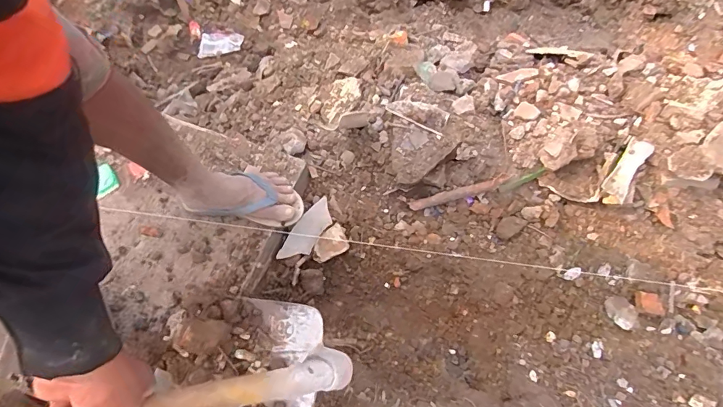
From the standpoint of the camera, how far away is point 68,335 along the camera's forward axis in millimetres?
330

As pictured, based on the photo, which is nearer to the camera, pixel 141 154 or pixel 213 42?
pixel 141 154

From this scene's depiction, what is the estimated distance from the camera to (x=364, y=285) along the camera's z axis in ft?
3.374

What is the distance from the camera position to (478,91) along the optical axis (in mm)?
1033

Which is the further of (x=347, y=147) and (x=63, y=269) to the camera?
(x=347, y=147)

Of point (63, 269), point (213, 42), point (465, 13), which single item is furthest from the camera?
point (213, 42)

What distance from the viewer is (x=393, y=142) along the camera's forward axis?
100.7cm

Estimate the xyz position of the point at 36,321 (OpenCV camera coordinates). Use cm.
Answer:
(-24.4, 8.9, 32.3)

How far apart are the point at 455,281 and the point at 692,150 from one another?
1.903 feet

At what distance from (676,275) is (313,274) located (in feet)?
2.697

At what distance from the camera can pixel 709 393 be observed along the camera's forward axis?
0.840 metres

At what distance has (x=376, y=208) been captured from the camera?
1032 mm

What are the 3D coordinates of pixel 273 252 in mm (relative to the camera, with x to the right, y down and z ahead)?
(-199, 111, 974)

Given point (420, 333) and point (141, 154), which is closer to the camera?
point (141, 154)

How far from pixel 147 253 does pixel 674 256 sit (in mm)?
1180

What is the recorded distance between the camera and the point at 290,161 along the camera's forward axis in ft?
3.363

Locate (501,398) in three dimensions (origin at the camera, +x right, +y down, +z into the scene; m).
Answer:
(0.294, 0.410, 0.906)

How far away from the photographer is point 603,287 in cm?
97.3

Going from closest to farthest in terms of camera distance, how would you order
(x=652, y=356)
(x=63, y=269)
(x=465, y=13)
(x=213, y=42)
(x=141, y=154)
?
(x=63, y=269), (x=141, y=154), (x=652, y=356), (x=465, y=13), (x=213, y=42)

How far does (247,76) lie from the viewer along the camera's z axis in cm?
141.4

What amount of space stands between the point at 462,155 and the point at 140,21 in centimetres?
140.4

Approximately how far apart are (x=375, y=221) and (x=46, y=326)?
76.2 centimetres

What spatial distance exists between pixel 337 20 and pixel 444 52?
1.993 ft
